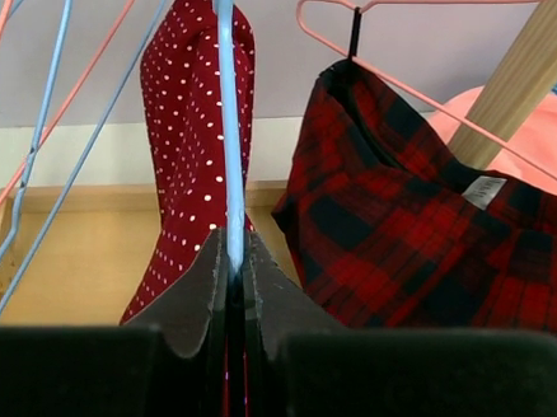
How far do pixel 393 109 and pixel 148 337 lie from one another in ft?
1.447

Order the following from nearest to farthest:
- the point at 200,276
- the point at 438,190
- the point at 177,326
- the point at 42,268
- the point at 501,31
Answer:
the point at 177,326
the point at 200,276
the point at 438,190
the point at 42,268
the point at 501,31

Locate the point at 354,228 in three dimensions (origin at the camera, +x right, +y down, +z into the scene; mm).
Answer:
(76, 19, 513)

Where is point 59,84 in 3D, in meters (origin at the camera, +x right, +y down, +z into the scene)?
(-0.330, -0.186, 0.714)

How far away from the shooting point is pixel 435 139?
0.462 meters

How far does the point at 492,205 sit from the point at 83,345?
1.672 ft

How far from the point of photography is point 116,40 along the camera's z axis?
0.660 meters

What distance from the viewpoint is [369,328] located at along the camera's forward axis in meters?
0.540

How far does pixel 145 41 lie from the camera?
0.663 m

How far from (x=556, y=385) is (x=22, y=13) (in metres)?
0.717

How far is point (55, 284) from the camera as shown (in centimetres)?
65.1

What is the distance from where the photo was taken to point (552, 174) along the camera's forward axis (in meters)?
0.600

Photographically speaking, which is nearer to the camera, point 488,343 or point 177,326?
point 488,343

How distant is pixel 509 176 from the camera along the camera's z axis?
48.6cm

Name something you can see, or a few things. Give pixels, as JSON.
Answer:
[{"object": "skirt", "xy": [188, 109]}]

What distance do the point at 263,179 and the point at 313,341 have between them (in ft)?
2.443

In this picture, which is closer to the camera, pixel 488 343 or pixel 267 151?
pixel 488 343

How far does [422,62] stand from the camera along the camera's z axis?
787 millimetres
